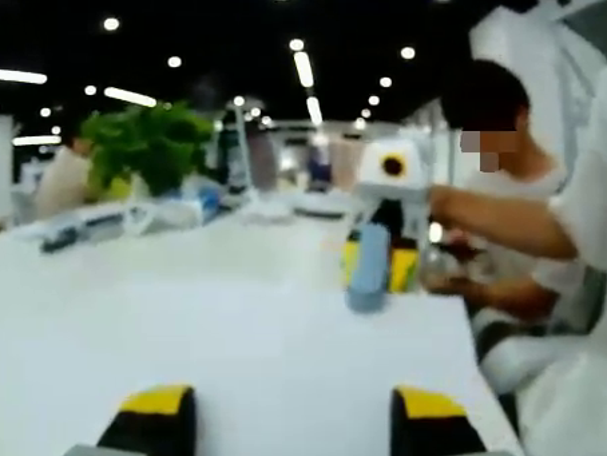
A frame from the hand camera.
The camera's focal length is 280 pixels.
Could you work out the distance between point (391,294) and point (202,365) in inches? 6.5
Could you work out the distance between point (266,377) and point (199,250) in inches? 10.3
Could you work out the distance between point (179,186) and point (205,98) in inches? 61.7
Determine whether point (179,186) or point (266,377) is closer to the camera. point (266,377)
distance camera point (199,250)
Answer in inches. 14.2
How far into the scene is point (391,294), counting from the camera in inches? 9.2
